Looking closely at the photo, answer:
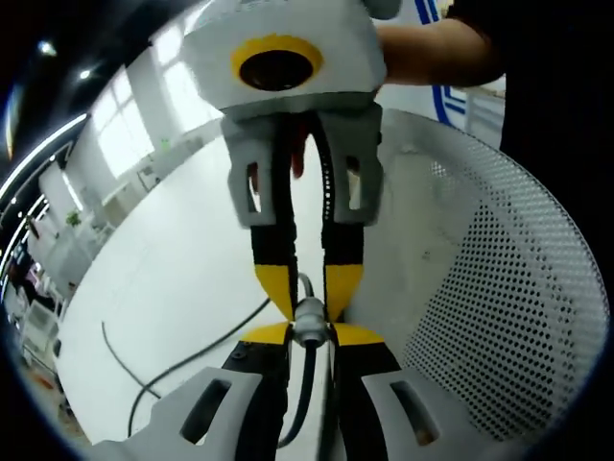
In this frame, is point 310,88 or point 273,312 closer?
point 310,88

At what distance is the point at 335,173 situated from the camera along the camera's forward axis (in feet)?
0.309

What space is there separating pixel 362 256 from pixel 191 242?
49.5cm

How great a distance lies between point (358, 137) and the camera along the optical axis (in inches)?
3.44

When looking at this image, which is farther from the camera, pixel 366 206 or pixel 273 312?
pixel 273 312

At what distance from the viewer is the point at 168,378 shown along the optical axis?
7.97 inches

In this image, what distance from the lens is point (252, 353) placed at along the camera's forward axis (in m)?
0.071

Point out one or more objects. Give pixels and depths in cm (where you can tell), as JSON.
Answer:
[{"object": "cable", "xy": [306, 388]}, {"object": "gland", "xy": [309, 322], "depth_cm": 11.1}]

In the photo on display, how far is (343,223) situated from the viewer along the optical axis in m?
0.101

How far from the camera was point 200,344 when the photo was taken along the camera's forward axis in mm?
254

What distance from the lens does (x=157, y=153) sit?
2212 mm

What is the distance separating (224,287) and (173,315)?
13.0 cm

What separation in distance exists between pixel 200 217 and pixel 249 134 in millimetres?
553

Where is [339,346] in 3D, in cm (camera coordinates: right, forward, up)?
(1.3, 8.0, -5.1)

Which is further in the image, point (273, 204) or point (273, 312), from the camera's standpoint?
point (273, 312)

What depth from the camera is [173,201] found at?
74.2 centimetres

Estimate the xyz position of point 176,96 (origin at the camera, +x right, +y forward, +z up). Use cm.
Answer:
(-172.9, 173.9, 175.3)

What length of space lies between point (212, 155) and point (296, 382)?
4.529 feet
